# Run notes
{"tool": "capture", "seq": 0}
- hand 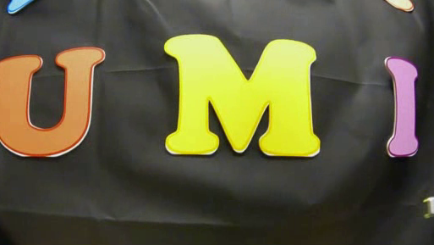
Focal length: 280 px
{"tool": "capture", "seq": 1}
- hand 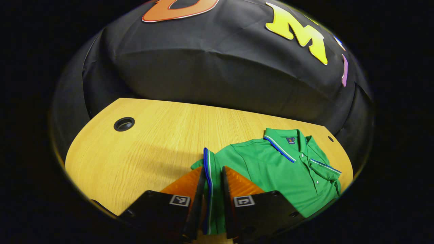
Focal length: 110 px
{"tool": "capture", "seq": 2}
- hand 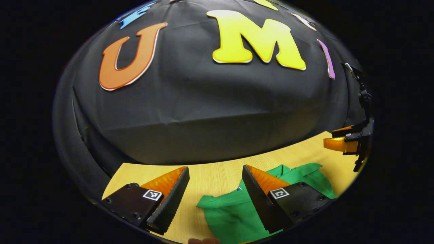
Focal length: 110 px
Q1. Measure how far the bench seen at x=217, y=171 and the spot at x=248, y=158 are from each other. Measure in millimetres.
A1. 119

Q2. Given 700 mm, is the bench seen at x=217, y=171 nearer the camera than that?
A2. Yes

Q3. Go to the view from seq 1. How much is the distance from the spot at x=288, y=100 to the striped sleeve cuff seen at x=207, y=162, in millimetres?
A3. 362

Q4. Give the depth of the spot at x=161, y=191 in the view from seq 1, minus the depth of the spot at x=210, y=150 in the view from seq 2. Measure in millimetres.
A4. -251

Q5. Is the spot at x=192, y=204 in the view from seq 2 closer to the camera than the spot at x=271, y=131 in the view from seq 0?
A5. Yes

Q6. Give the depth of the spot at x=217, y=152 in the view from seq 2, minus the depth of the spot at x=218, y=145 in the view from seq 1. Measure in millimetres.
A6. 144

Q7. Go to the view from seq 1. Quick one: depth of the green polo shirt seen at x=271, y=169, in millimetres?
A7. 153

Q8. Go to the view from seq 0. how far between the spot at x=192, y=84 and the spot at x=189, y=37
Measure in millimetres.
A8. 127

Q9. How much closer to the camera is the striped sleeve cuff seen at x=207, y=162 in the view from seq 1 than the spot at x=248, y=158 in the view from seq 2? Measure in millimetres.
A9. 210

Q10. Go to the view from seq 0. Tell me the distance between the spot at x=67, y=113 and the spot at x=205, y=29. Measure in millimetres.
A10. 375

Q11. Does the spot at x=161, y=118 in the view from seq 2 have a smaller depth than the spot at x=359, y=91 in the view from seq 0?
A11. Yes

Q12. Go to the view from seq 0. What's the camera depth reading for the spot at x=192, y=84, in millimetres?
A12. 566

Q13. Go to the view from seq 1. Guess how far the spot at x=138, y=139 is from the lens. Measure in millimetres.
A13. 152

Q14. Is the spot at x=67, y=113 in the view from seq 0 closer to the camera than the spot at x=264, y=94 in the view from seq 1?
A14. No

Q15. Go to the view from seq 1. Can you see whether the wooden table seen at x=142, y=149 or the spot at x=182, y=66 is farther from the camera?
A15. spot at x=182, y=66

